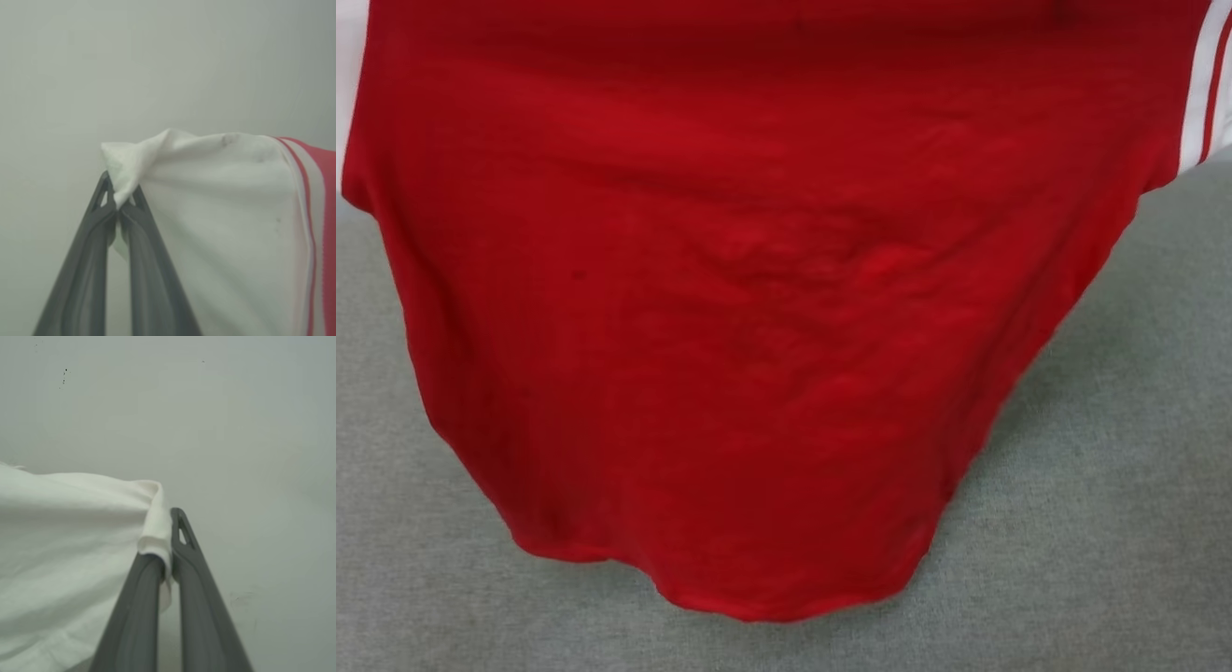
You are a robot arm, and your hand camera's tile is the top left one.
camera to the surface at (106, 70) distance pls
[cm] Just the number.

47.2

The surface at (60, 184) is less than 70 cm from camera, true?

Yes.

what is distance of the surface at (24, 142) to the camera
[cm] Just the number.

45.3

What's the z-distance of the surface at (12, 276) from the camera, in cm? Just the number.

52.2

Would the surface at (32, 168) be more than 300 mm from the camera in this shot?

Yes.

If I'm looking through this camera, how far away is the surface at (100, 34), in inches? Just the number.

18.1

